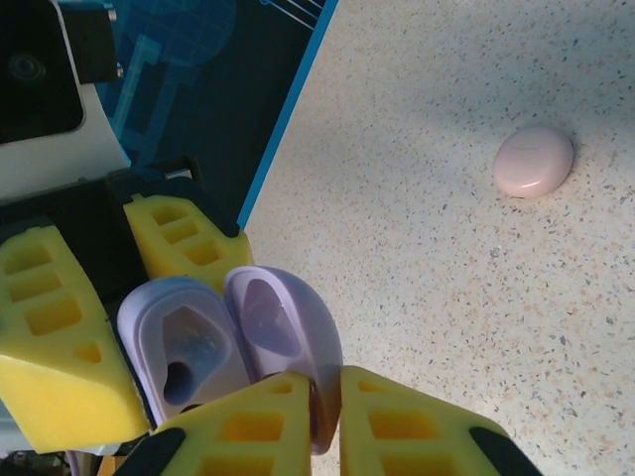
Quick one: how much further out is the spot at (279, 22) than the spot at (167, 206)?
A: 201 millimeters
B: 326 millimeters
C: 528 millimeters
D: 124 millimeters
C: 528 millimeters
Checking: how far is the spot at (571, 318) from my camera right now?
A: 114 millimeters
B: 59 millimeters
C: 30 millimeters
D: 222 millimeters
D: 222 millimeters
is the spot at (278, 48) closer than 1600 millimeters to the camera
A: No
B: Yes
B: Yes
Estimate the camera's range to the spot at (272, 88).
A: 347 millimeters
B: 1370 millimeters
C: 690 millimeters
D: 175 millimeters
C: 690 millimeters
